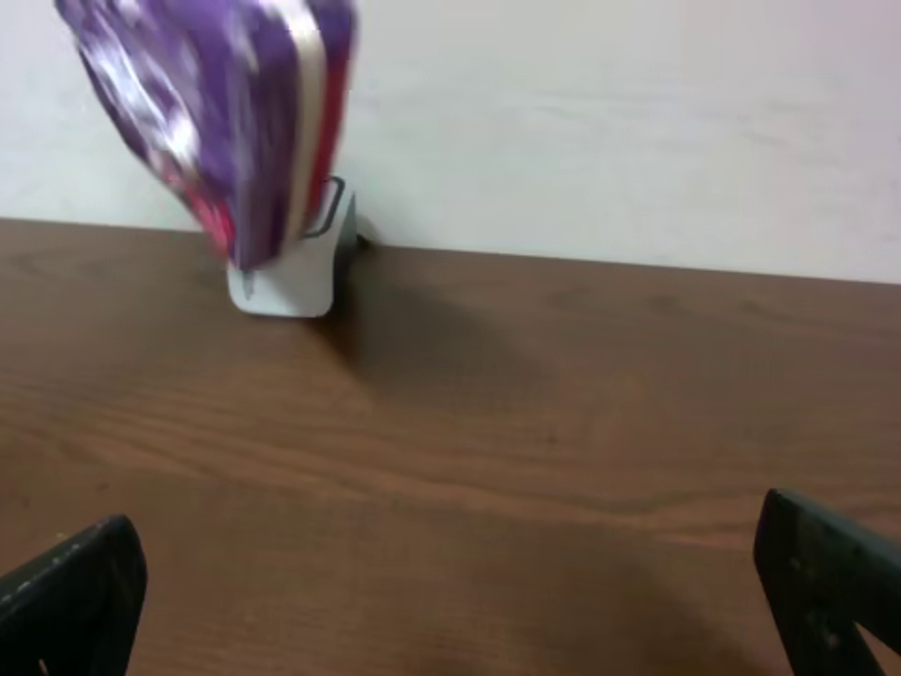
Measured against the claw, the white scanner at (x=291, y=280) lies left.
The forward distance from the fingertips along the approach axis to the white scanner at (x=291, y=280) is 38 cm.
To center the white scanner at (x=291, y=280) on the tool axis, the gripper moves 11 cm left and 9 cm down.
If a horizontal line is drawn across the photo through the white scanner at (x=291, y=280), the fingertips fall below it.
